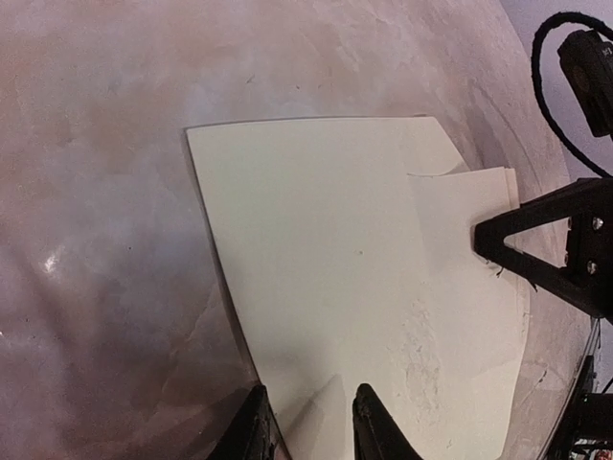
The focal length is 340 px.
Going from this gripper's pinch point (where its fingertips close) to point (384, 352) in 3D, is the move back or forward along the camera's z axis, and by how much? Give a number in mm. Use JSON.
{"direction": "forward", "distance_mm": 31}

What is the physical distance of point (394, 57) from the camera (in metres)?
0.161

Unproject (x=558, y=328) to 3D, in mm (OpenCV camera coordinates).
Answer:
(251, 98, 264)

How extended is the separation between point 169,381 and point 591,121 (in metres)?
0.217

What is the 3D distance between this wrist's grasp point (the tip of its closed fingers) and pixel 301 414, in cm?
1.4

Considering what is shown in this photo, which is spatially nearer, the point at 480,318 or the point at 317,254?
the point at 317,254

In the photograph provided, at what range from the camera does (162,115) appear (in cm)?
9.2

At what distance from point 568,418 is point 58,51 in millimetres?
511

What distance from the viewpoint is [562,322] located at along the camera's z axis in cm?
27.3

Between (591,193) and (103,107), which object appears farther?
(591,193)

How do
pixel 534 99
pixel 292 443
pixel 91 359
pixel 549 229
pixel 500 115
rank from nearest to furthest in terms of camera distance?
pixel 91 359
pixel 292 443
pixel 500 115
pixel 549 229
pixel 534 99

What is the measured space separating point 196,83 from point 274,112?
2.9 centimetres

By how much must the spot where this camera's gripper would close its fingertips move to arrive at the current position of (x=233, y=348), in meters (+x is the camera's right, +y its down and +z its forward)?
(-0.023, -0.016, 0.000)

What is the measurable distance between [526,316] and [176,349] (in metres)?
0.238

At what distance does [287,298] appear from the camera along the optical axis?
0.106 meters

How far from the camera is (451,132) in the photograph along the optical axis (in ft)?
0.590

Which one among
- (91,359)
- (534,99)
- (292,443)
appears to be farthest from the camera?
(534,99)

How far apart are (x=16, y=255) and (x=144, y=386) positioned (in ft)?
0.161

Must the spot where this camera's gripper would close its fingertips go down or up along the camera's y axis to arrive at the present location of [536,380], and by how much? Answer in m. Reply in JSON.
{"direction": "down", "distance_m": 0.077}

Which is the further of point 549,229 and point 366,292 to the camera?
point 549,229

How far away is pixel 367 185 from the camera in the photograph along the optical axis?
0.133 m

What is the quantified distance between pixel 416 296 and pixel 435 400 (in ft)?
0.178

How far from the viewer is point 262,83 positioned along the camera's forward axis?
0.371 ft

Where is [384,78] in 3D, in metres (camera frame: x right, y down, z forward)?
(0.038, -0.075, 0.153)

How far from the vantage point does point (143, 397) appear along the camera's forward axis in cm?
7.7

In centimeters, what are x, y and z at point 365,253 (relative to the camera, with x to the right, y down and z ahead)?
(2.2, 0.9, 12.7)

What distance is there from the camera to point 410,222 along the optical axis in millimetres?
144
